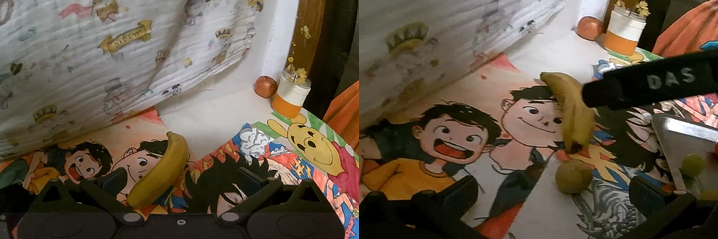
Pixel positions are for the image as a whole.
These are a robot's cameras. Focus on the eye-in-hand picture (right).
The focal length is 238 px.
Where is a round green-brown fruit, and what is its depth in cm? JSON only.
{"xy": [573, 175], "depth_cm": 16.7}
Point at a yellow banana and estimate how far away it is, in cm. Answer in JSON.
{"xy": [573, 113], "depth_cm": 21.2}
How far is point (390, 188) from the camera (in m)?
0.130
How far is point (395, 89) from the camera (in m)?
0.139
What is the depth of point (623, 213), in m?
0.168
